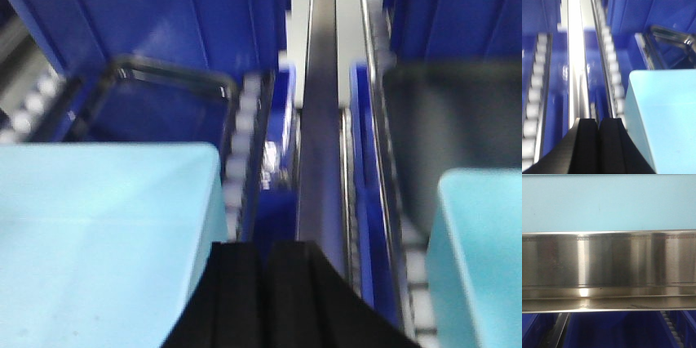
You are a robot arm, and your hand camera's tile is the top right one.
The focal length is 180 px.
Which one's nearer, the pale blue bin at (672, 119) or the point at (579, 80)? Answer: The pale blue bin at (672, 119)
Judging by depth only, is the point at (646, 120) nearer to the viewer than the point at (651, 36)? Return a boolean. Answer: True
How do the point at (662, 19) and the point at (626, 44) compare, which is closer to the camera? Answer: The point at (662, 19)
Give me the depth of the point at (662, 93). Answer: 35.3 cm
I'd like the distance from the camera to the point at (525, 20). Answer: 45.8 cm
